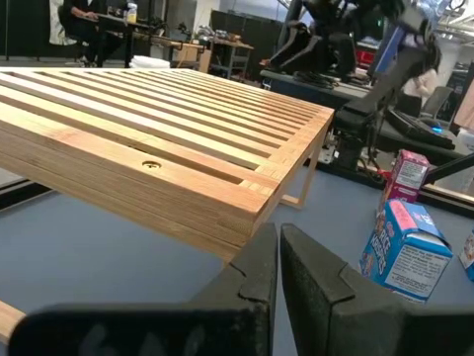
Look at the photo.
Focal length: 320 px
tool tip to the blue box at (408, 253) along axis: 12 cm
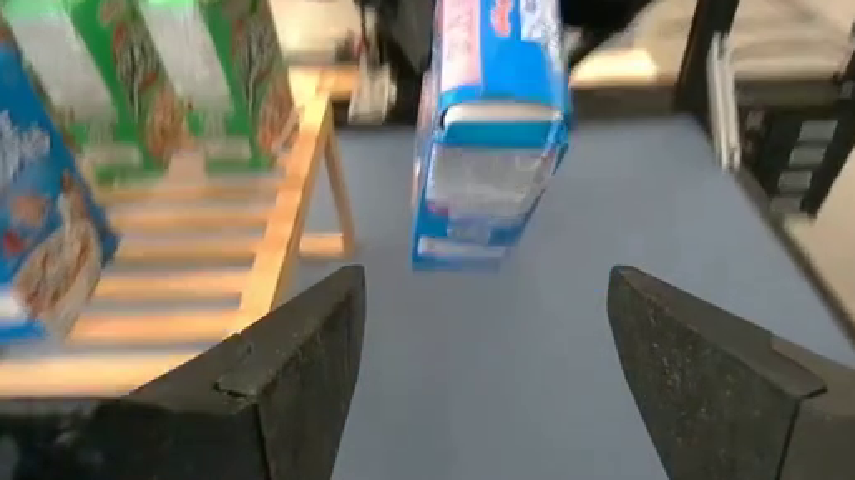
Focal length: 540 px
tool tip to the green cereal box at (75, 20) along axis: 20 cm
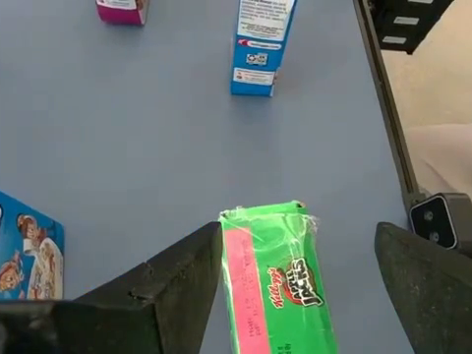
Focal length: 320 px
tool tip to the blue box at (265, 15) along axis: 16 cm
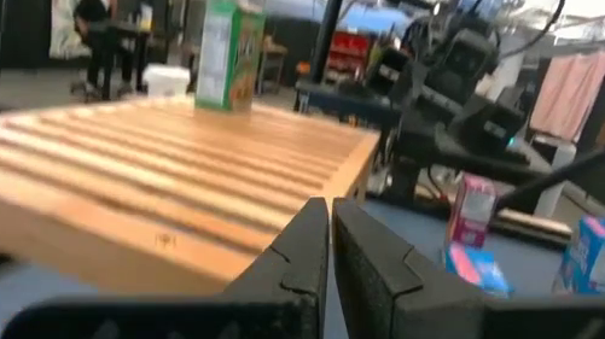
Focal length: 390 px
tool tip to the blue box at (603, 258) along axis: 25 cm
